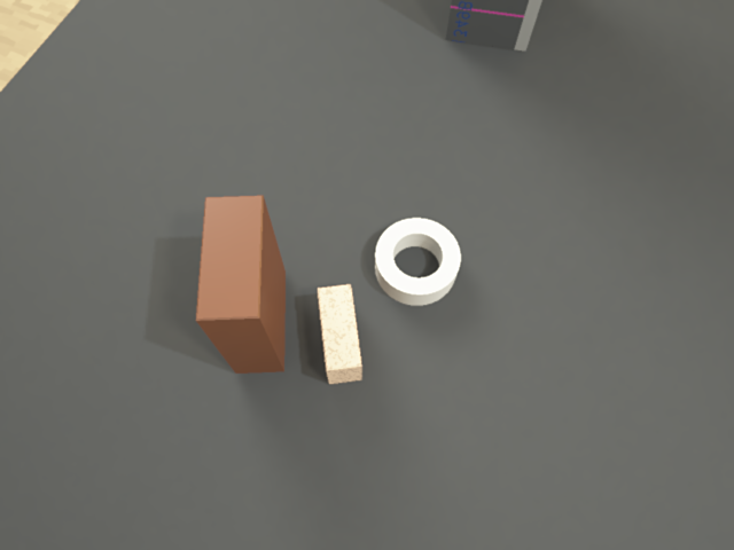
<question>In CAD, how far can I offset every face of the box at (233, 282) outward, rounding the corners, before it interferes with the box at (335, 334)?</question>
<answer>approx. 23 mm</answer>
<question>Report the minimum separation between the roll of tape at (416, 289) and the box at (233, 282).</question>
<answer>approx. 59 mm</answer>
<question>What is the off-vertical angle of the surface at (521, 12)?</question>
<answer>approx. 0 deg</answer>
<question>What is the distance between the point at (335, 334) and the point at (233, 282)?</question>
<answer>approx. 80 mm</answer>
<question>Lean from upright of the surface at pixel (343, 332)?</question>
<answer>approx. 90 deg</answer>
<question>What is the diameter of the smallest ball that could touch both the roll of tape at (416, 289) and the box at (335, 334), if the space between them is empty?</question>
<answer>approx. 22 mm</answer>
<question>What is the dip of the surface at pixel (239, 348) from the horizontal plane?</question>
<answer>approx. 90 deg</answer>
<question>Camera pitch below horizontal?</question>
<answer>approx. 66 deg</answer>
